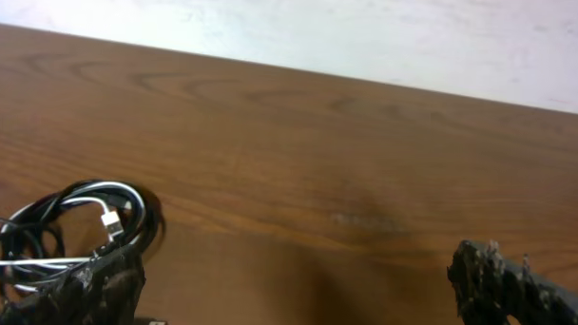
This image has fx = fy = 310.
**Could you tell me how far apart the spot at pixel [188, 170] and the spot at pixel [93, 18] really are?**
40 centimeters

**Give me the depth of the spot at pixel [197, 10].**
52 centimeters

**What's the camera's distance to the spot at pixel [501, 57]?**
49 centimeters

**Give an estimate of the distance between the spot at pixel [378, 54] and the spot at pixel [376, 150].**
19 centimeters

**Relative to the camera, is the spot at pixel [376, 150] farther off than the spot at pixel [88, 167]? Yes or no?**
yes

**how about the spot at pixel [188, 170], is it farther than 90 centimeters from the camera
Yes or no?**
no

